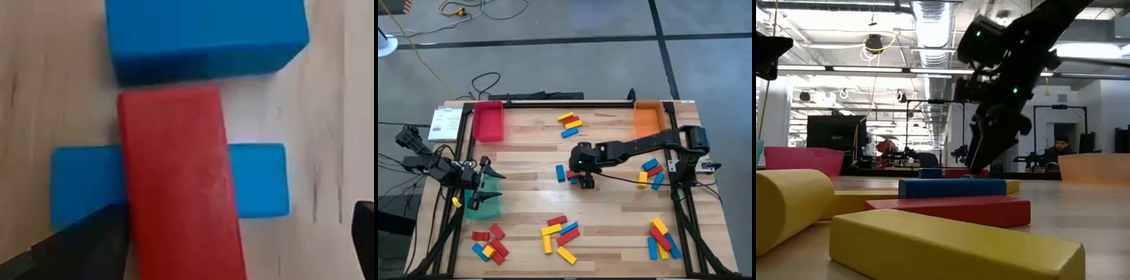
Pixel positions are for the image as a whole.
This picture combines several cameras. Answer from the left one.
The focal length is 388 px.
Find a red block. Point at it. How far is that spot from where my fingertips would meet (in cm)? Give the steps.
Where the fingertips would meet: pixel (241, 219), depth ≈ 10.9 cm
Red block: pixel (178, 194), depth ≈ 10.6 cm
Ahead = object depth − fingertip depth = 10.6 − 10.9 = -0.3 cm
Right of the fingertips ≈ -1.7 cm
Down from the fingertips ≈ -0.7 cm
Total distance = √(ahead² + right² + down²) = √((-0.3)² + (-1.7)² + (-0.7)²) = 1.9 cm
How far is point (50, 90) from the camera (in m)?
0.137
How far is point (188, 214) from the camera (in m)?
0.105
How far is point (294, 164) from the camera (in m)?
0.147
